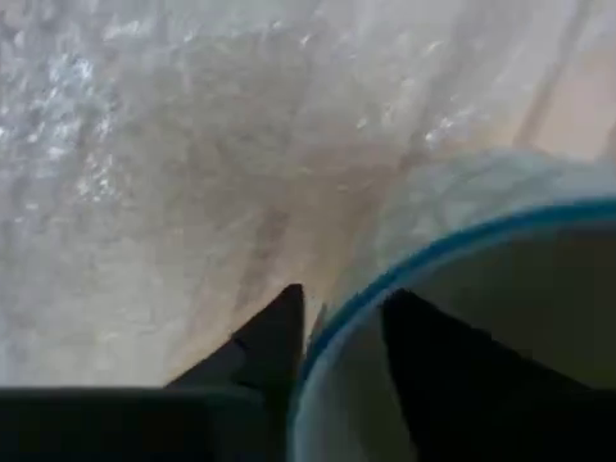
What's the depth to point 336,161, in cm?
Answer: 15.3 centimetres
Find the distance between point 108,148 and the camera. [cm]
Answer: 13.2 centimetres
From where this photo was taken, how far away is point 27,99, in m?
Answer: 0.122 metres
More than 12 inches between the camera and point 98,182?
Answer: no
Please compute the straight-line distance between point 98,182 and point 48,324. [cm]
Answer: 5.3 centimetres
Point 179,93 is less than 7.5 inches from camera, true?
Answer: yes
